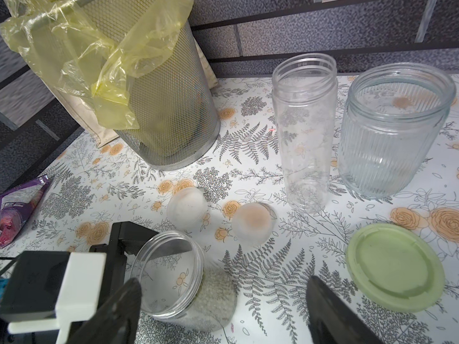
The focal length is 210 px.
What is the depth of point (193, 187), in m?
0.382
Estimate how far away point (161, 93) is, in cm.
30.3
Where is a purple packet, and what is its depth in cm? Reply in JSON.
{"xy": [15, 204], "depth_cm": 45.9}
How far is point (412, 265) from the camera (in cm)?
21.5
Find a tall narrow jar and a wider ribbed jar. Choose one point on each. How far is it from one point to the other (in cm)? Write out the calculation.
Tall narrow jar: pixel (304, 78), depth ≈ 18.8 cm
Wider ribbed jar: pixel (400, 96), depth ≈ 20.7 cm
Offset across the image ≈ 10.3 cm
Depth offset = 20.7 − 18.8 = 1.9 cm
Straight-line distance = √(offset across the image² + depth offset²) = √(10.3² + 1.9²) = 10.5 cm
